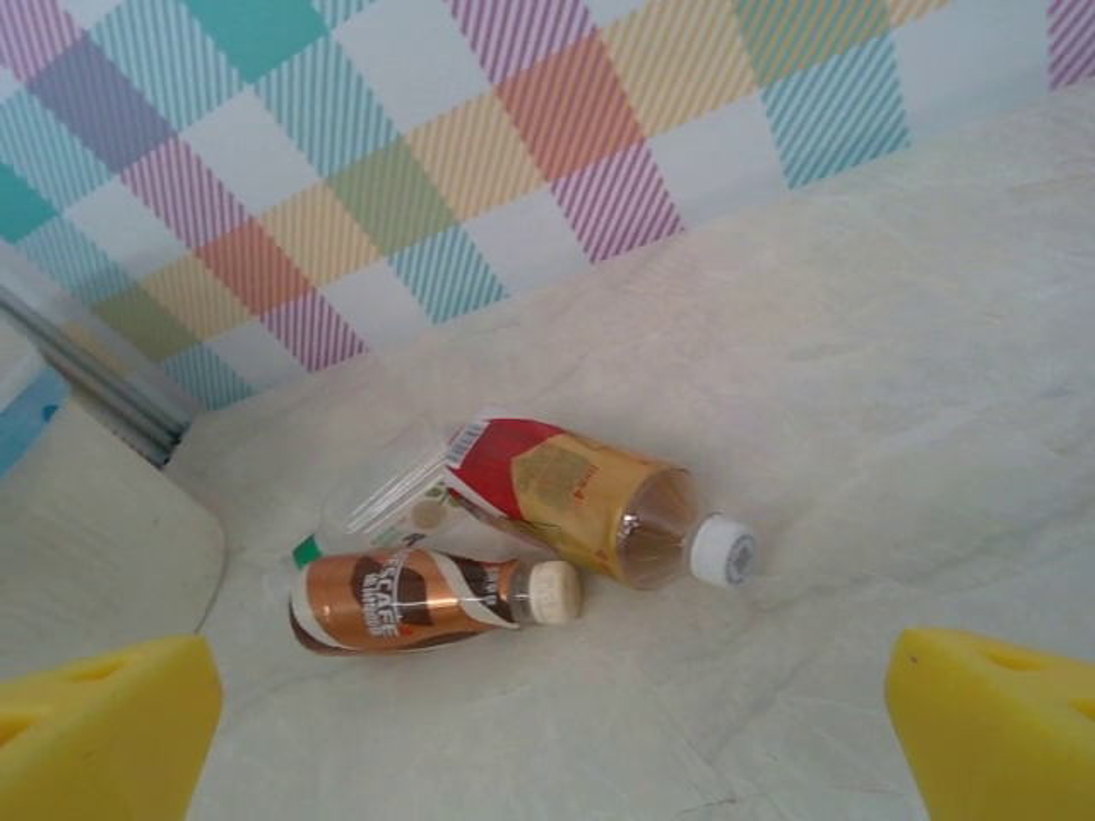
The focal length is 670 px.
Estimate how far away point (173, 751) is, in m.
0.084
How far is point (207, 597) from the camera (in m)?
0.534
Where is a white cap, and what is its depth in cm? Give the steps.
Location: (724, 546)
Opposite edges: (708, 581), (737, 524)
Size in the image = sqrt((737 - 708)**2 + (581 - 524)**2) = 64 px
True size ~ 2.8 cm
Distance = focal length * true size / size in the image = 670 * 2.8 / 64 = 29.3 cm
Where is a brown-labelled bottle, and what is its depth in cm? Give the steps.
Location: (385, 599)
Opposite edges: (431, 551), (437, 645)
Size in the image = sqrt((437 - 431)**2 + (645 - 551)**2) = 94 px
True size ~ 5.0 cm
Distance = focal length * true size / size in the image = 670 * 5.0 / 94 = 35.6 cm
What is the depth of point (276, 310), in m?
0.694
